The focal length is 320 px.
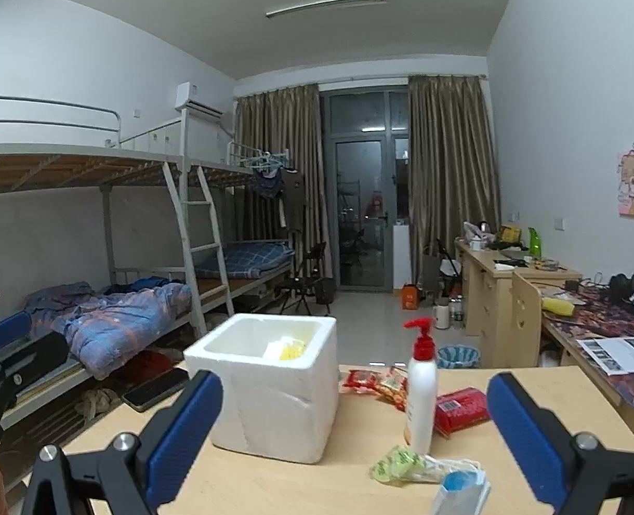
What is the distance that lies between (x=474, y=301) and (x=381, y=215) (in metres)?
1.80

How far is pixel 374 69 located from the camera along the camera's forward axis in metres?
3.46

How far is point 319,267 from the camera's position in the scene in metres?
3.55

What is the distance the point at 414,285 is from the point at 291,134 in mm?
2365

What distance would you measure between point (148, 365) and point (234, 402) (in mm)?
1703

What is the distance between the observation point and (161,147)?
2866 millimetres

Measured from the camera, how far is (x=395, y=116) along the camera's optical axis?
3.60m

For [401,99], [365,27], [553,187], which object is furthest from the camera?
[401,99]

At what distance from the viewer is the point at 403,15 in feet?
8.06

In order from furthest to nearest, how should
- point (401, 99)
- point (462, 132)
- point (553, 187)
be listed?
point (401, 99) > point (462, 132) > point (553, 187)

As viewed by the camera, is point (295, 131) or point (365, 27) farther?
point (295, 131)

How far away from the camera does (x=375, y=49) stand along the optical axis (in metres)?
3.26

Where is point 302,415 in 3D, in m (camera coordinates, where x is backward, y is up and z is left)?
(-0.349, -0.188, 0.021)

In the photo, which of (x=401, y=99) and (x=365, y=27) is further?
(x=401, y=99)

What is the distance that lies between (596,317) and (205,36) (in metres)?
3.94

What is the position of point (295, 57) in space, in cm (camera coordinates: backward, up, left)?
(-349.4, 254.7, 33.8)

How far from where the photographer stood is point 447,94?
3.20 metres

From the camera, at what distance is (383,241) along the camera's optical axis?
3857 millimetres

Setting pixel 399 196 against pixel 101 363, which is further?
pixel 399 196

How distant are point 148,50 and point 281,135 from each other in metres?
2.04

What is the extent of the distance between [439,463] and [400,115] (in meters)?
3.93

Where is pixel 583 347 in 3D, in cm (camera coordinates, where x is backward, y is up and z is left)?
(-56.0, -21.3, -65.3)

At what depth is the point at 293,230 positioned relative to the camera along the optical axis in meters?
3.71
